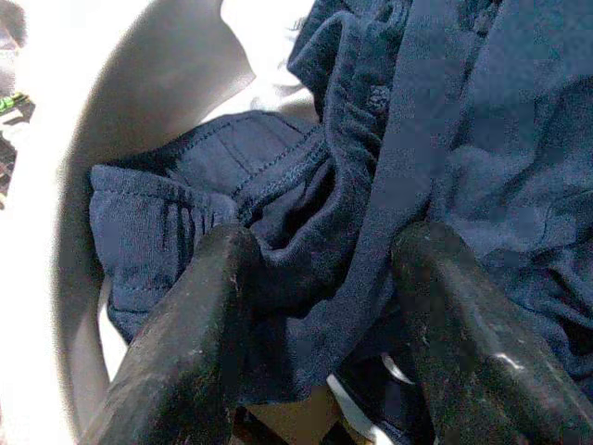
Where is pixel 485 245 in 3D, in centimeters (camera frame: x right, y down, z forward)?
(5.5, 0.7, 11.0)

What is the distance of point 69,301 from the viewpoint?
0.105 metres

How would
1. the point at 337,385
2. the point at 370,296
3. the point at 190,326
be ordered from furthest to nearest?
1. the point at 337,385
2. the point at 370,296
3. the point at 190,326

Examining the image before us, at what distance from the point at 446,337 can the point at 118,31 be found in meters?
0.135

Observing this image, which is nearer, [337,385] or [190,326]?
[190,326]

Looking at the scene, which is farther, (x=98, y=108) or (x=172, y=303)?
(x=98, y=108)

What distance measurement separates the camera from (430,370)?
0.074m

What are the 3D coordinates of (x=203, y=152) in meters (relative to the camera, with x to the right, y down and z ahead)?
(-0.036, -0.026, 0.143)

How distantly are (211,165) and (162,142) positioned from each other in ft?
0.095

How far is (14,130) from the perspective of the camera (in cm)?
59.9

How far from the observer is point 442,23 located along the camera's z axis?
0.338 feet

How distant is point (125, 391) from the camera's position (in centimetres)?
5.4

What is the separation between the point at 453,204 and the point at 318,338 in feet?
0.177

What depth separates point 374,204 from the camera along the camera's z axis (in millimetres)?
100

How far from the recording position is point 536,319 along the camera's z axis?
124mm

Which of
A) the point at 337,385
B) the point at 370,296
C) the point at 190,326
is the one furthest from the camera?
the point at 337,385

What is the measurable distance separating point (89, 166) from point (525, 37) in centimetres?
13.3

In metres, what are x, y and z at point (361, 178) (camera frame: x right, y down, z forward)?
(0.018, -0.012, 0.106)

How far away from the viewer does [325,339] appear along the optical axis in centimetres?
10.1

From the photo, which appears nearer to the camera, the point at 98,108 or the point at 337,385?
the point at 98,108

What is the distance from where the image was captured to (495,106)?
108 mm

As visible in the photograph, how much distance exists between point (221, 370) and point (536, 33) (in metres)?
0.117

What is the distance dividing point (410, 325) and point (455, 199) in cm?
4.1
